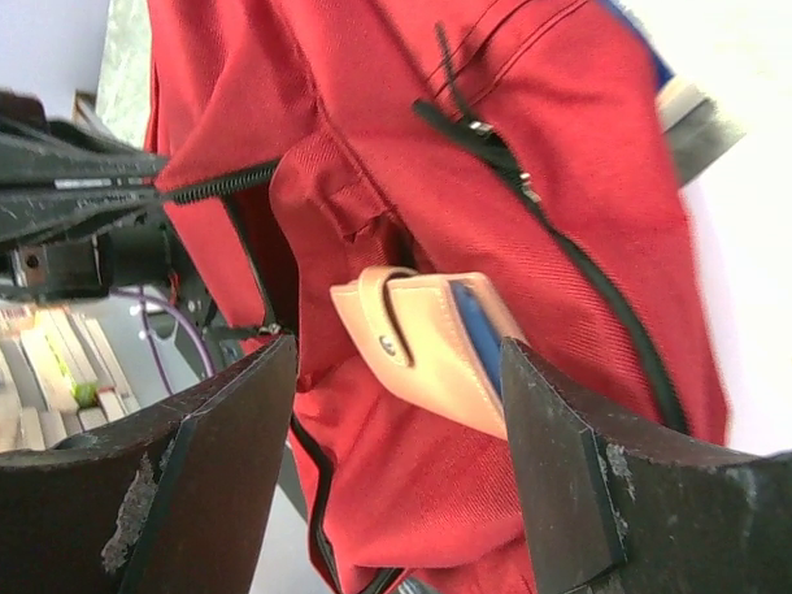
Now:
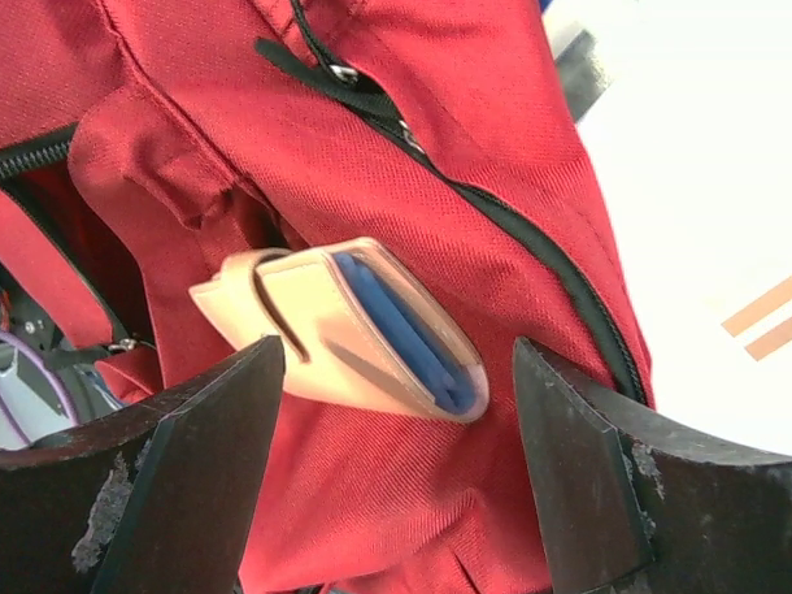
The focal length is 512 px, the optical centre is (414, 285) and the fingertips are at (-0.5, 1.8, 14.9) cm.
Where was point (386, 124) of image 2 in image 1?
[509, 176]
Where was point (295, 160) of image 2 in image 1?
[431, 200]
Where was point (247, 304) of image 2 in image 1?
[374, 311]
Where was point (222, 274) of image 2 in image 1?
[359, 282]
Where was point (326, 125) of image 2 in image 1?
[460, 173]
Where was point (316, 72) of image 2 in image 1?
[458, 127]
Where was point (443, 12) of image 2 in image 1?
[572, 83]
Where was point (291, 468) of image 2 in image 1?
[384, 462]
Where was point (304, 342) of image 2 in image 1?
[413, 350]
